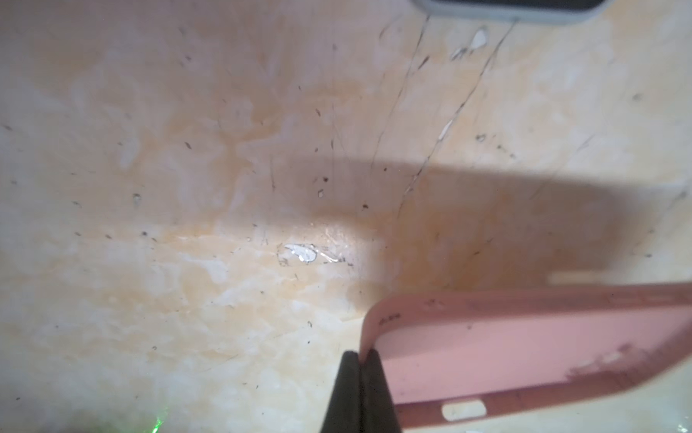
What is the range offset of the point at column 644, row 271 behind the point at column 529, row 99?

2.6 cm

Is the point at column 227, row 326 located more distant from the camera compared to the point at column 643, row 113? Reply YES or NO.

YES

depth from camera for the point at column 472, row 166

11.7 cm

